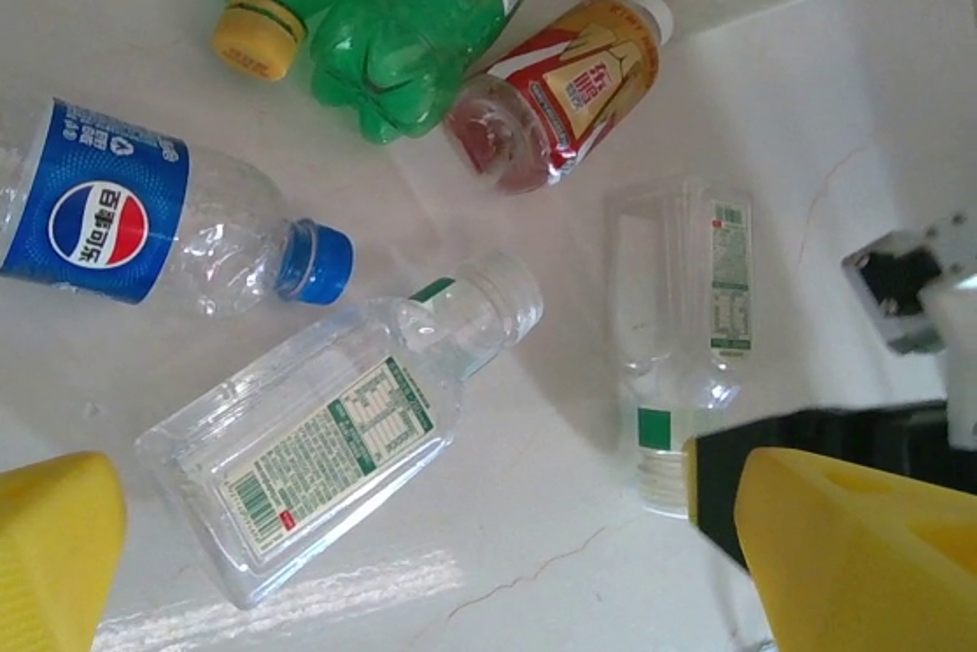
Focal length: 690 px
If the gripper moves 4 centimetres in the direction it points, is it still short of the flat bottle at [321, 442], or not? Yes
The flat bottle at [321, 442] sideways from the fingers: how far? Report lengths in centimetres. left by 3.3
